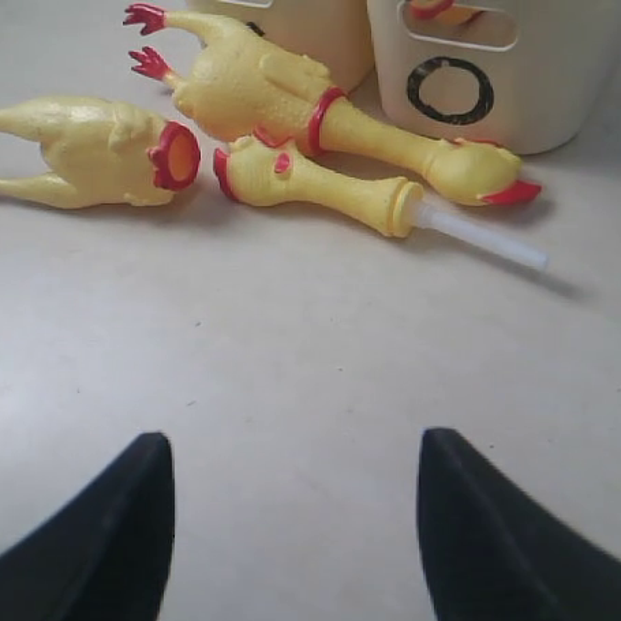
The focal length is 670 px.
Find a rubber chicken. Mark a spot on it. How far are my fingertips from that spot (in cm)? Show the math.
Where the fingertips would meet: at (292, 477), depth: about 12.0 cm
Rubber chicken: at (108, 150), depth: about 48.6 cm
Forward = object depth - fingertip depth = 48.6 - 12.0 = 36.6 cm
Right of the fingertips: about -13.4 cm
Down from the fingertips: about -13.8 cm
Distance = sqrt(forward^2 + right^2 + down^2) = sqrt(36.6^2 + (-13.4)^2 + (-13.8)^2) = 41.3 cm
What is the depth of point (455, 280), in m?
0.441
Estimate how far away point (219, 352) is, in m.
0.437
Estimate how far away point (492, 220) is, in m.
0.468
